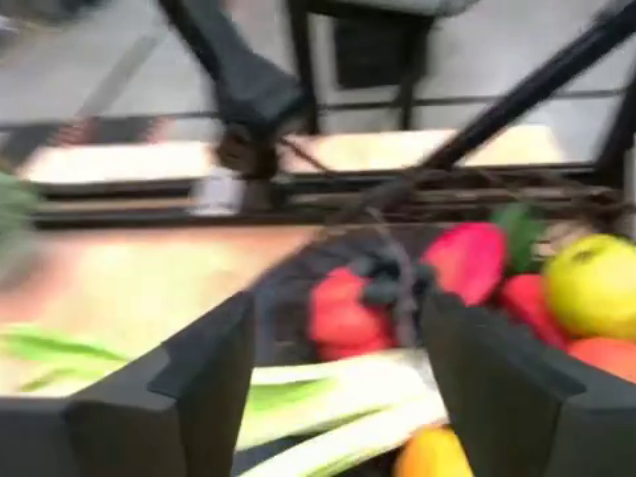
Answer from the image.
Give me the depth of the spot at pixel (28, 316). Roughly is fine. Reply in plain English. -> The spot at pixel (28, 316) appears at a camera distance of 431 mm.
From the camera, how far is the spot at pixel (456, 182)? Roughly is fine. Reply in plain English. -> The range from the camera to the spot at pixel (456, 182) is 457 mm.
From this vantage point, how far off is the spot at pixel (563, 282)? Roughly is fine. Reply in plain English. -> Relative to the camera, the spot at pixel (563, 282) sits at a depth of 294 mm.
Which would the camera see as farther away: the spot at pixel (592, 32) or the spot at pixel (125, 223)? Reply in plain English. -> Of the spot at pixel (592, 32) and the spot at pixel (125, 223), the camera is farther from the spot at pixel (125, 223).
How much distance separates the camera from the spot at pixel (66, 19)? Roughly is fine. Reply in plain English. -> Measured from the camera, the spot at pixel (66, 19) is 3810 mm away.
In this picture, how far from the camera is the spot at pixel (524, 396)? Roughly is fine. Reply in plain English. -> As far as I can tell, the spot at pixel (524, 396) is 67 mm from the camera.
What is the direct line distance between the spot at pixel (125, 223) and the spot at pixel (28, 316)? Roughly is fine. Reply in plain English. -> Measured in 3D, the distance from the spot at pixel (125, 223) to the spot at pixel (28, 316) is 144 mm.
